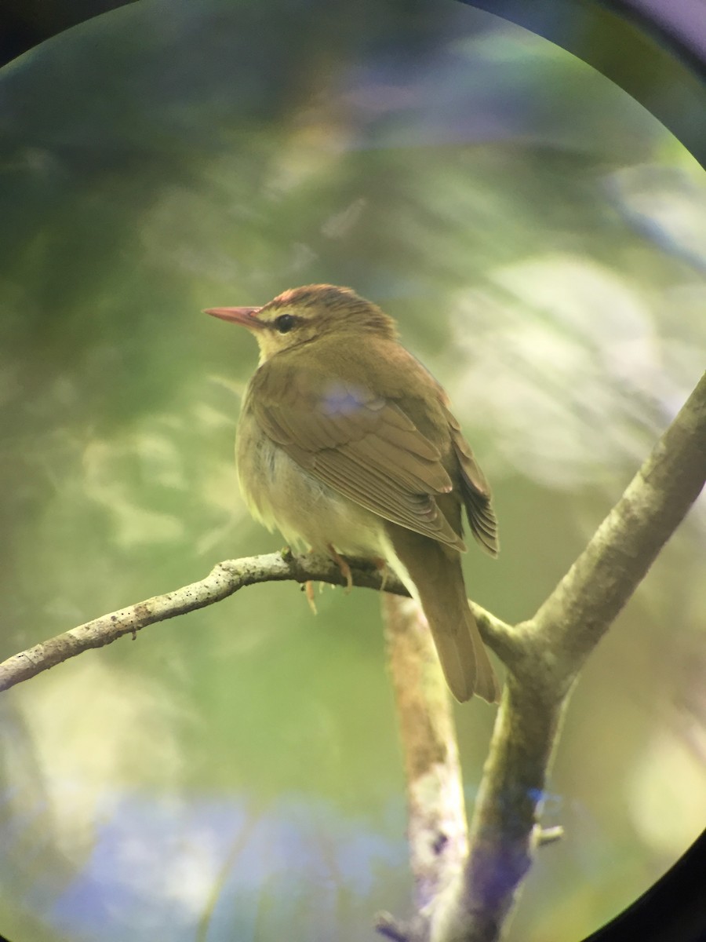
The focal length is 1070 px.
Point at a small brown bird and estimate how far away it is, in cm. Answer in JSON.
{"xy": [363, 457], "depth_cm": 26.7}
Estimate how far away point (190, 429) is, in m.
0.276
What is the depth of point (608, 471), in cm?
27.3
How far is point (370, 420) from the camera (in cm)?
27.2
